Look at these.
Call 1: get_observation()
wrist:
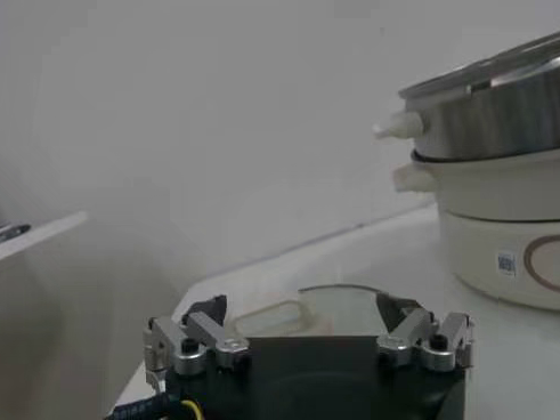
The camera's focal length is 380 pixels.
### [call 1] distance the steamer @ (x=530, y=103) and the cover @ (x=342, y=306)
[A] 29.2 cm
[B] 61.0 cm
A

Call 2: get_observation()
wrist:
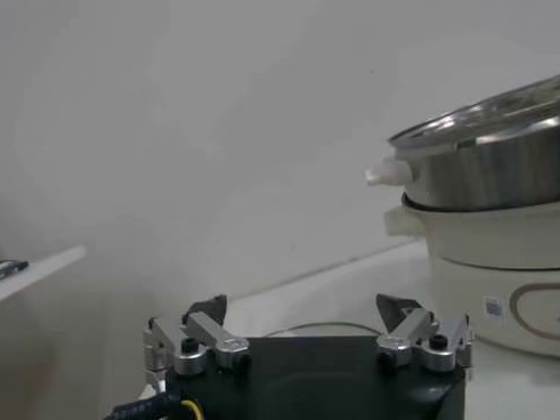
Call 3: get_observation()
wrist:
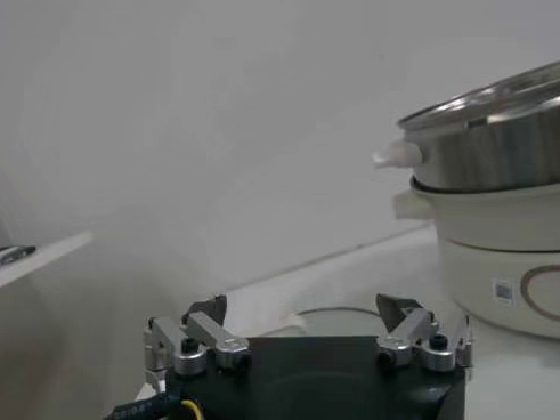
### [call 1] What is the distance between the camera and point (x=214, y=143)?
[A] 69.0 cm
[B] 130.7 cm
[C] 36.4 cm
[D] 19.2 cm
A

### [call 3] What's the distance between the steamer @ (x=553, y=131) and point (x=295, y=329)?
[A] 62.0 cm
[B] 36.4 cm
B

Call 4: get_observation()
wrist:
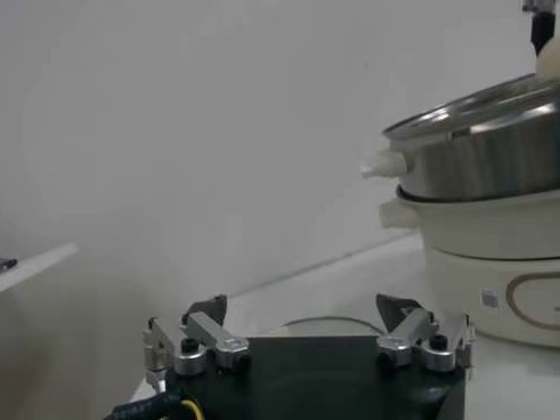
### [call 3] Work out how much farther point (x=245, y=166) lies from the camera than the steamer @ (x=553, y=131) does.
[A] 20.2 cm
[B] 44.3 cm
B

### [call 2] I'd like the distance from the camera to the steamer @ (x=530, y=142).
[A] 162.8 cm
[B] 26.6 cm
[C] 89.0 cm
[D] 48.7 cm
B

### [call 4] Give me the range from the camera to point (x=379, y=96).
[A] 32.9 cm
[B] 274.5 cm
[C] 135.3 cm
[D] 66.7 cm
D

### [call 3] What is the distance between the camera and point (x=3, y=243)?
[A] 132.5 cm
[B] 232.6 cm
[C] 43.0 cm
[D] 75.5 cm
D

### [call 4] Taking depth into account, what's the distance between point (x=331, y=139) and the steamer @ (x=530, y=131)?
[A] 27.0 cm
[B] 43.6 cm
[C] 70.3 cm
B

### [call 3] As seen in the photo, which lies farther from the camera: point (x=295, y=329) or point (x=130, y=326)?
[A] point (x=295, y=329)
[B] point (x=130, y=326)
B

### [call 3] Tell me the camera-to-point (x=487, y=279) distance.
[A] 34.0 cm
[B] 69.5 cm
A

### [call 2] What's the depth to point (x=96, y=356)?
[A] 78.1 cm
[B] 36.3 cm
A

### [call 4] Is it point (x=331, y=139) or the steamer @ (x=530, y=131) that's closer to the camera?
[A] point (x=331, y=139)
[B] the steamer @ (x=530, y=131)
B

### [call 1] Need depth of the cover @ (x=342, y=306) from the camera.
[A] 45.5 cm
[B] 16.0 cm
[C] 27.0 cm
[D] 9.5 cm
A

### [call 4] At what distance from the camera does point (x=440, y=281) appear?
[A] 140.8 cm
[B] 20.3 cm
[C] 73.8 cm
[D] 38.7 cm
D

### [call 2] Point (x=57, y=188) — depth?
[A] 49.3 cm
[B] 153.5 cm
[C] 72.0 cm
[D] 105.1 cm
C

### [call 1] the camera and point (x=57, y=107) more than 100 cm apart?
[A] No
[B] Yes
A

